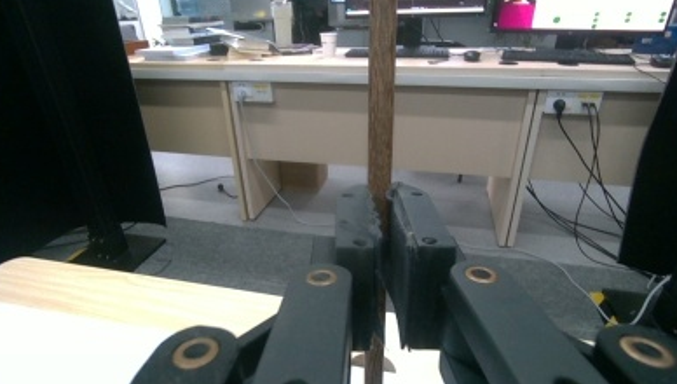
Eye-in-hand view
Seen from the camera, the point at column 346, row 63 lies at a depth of one hundred forty-five centimetres.
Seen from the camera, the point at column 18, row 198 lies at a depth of one hundred thirty centimetres.
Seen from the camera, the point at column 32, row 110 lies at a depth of one hundred twenty-nine centimetres.
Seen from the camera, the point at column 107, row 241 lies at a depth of one hundred fifty-four centimetres.
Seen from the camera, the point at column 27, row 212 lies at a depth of one hundred thirty-four centimetres.
